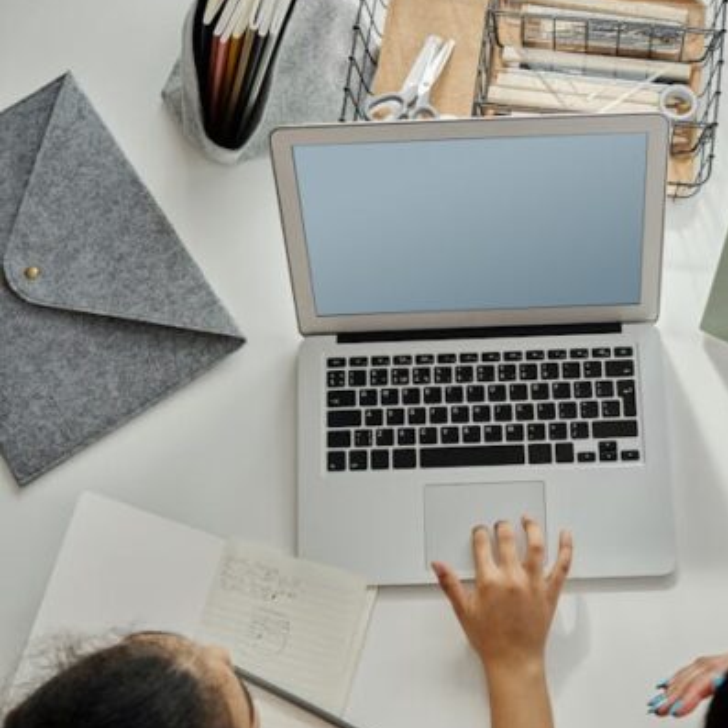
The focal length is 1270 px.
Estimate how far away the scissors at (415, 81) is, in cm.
106.0
